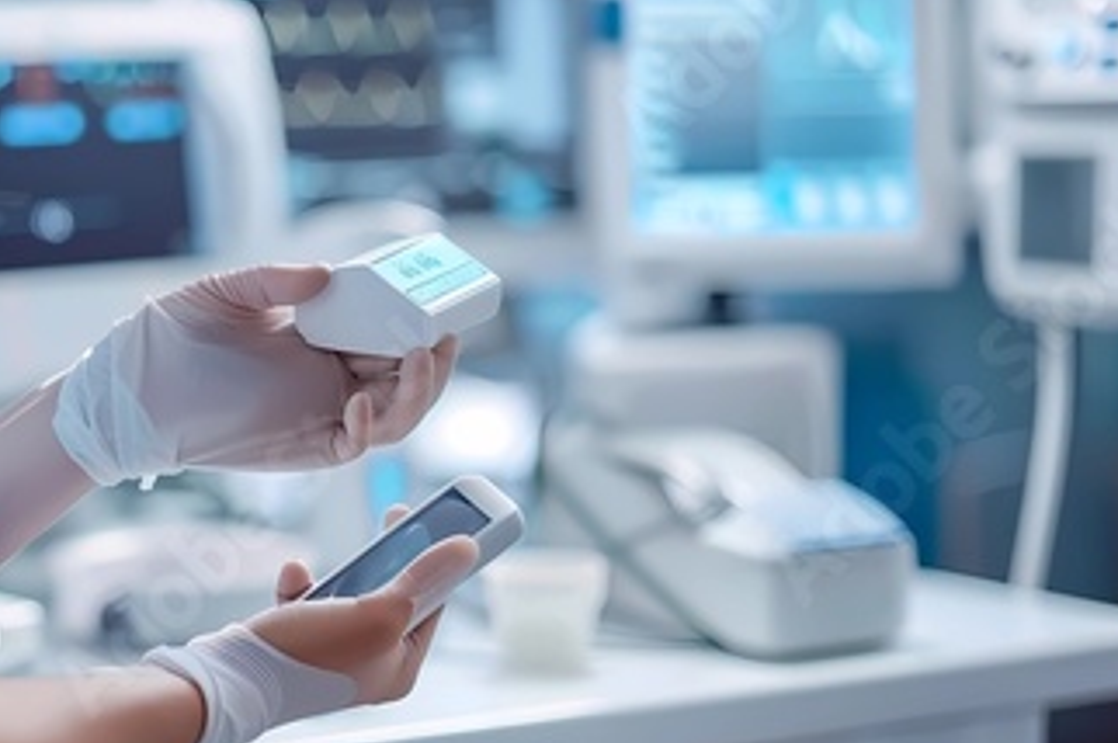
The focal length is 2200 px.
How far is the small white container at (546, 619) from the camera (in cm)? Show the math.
Endpoints: (543, 547), (543, 674)
Physical span ≈ 10.7 cm
Span in pixels = 674 − 547 = 127 px
Depth = focal length × physical span / span in pixels = 2200 × 10.7 / 127 = 185.4 cm
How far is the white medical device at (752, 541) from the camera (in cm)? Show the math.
Endpoints: (544, 450), (902, 621)
Physical span ≈ 34.5 cm
Span in pixels = √((902 − 544)² + (621 − 450)²) = 397 px
Depth = focal length × physical span / span in pixels = 2200 × 34.5 / 397 = 191.2 cm
